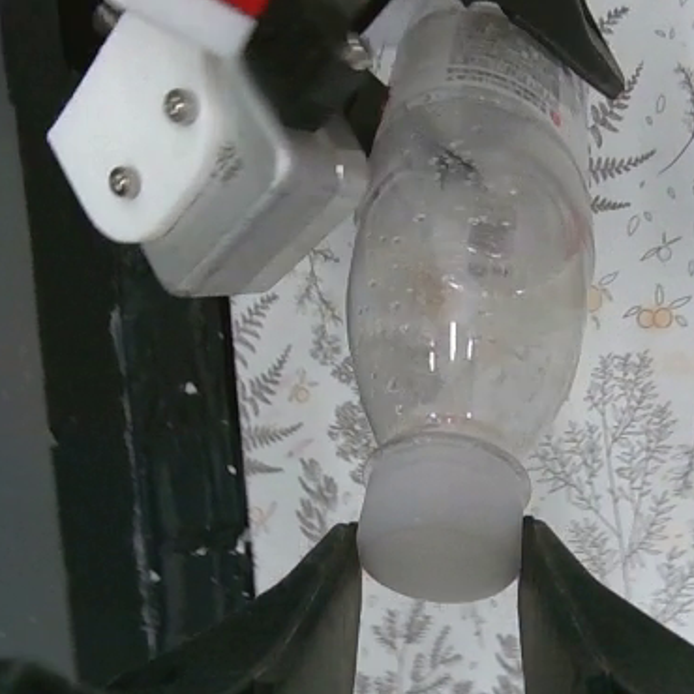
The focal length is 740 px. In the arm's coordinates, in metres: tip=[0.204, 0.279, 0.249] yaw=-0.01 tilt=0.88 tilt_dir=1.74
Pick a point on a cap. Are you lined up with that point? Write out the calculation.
Cap: pixel (445, 520)
Where the gripper would land if it went straight down: (442, 538)
Offset right in the picture ~ 0.004 m
Offset up in the picture ~ 0.005 m
Picture right, in the arm's axes = (cos(yaw), sin(yaw)) = (cos(-0.01), sin(-0.01)) = (1.000, -0.010)
Picture up, in the arm's axes = (-sin(yaw), cos(yaw)) = (0.010, 1.000)
Move = offset right * picture right + offset up * picture up = 0.004 * (1.000, -0.010) + 0.005 * (0.010, 1.000) = (0.004, 0.005) m
Target = tip + move = (0.204, 0.279) + (0.004, 0.005) = (0.208, 0.284) m
Length of the move = sqrt(0.004**2 + 0.005**2) = 0.006 m
Lined up (within 0.02 m)? 0.006 < 0.02, so yes
